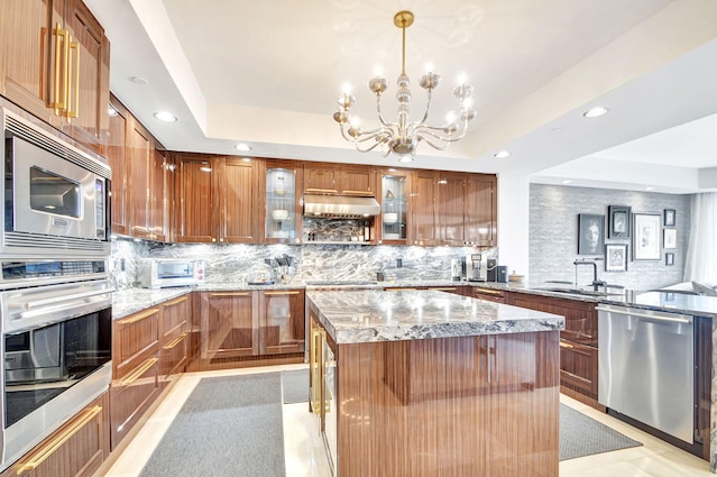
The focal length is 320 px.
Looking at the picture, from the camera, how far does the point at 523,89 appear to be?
3013 millimetres

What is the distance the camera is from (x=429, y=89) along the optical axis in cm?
190

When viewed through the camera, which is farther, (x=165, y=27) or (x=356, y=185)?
(x=356, y=185)

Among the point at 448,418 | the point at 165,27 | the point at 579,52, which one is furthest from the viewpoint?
the point at 579,52

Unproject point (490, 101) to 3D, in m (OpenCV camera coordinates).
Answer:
(1.34, -1.38, 3.28)

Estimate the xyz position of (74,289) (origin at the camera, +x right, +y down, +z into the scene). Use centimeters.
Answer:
(-127, 23, 144)

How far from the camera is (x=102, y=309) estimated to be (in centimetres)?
167

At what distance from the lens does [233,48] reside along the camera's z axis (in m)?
2.44

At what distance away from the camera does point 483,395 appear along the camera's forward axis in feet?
5.13

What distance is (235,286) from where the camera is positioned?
12.4ft

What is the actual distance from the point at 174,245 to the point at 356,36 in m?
3.25

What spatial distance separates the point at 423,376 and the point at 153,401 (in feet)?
7.59

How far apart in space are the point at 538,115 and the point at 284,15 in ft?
7.81

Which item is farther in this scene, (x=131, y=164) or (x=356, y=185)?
(x=356, y=185)

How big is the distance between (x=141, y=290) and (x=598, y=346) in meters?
4.25

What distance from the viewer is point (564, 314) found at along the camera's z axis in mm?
3050

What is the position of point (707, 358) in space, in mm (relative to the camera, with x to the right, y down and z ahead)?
(2263, 779, 2099)

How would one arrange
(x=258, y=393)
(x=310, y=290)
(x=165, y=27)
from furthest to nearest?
(x=310, y=290) > (x=258, y=393) > (x=165, y=27)

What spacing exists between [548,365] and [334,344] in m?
1.08

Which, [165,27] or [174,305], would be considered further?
[174,305]

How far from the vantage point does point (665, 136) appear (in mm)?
4239

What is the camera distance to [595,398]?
109 inches

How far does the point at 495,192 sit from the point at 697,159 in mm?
3665
